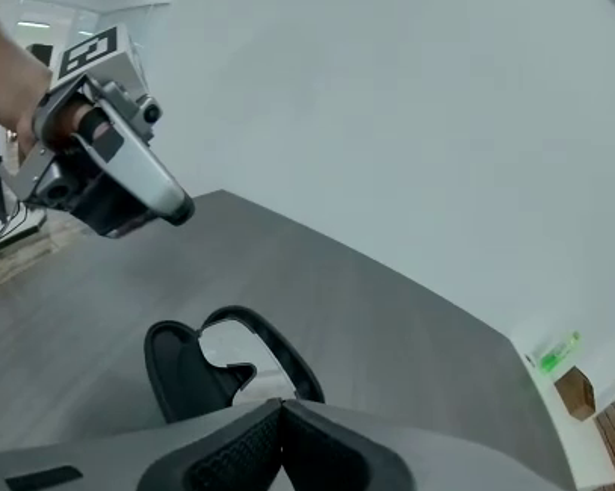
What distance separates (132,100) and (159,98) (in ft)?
2.325

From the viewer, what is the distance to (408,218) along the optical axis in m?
0.667

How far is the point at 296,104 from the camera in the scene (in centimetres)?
61.3

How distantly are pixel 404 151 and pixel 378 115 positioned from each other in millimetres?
118

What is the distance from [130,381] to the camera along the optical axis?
154 mm

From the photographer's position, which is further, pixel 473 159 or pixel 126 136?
pixel 473 159

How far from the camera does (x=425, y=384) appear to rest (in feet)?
1.074

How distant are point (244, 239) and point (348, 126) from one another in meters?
0.421

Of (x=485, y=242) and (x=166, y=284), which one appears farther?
(x=485, y=242)

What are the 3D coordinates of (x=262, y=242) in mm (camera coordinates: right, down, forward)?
(-101, -8, 509)

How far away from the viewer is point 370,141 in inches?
24.26

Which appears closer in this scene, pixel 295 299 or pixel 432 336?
pixel 295 299

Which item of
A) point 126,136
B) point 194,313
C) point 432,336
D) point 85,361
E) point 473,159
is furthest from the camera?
point 473,159

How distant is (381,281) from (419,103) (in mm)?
489

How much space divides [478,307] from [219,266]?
0.854 metres

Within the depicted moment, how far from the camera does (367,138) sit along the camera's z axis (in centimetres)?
61.5

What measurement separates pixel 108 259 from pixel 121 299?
0.309 ft

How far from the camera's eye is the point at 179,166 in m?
0.725

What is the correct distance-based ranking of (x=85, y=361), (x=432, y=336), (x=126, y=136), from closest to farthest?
(x=126, y=136) → (x=85, y=361) → (x=432, y=336)

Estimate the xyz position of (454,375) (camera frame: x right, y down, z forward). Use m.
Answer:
(0.306, 0.248, 0.380)

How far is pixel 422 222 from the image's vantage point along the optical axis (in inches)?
26.10

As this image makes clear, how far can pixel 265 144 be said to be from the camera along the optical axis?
2.175ft

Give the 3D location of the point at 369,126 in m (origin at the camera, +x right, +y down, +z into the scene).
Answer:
(0.170, -0.326, 0.603)
